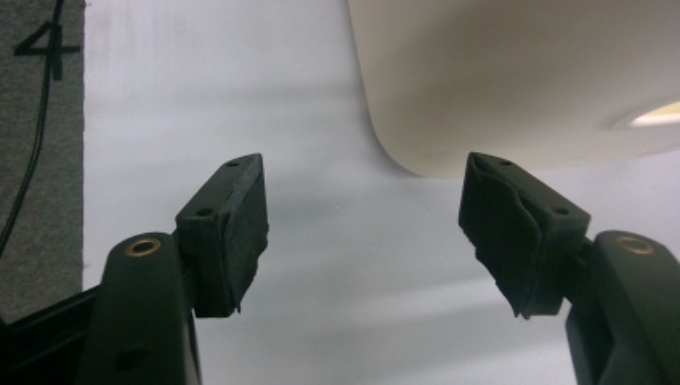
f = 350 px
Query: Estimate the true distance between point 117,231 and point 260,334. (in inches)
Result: approx. 3.0 in
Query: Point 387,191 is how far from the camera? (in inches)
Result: approx. 6.7 in
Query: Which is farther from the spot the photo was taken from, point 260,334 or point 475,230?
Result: point 260,334
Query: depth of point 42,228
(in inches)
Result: approx. 28.9 in
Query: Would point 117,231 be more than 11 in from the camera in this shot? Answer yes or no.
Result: no
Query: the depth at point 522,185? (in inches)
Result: approx. 3.4 in
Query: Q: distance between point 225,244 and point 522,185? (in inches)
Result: approx. 2.9 in
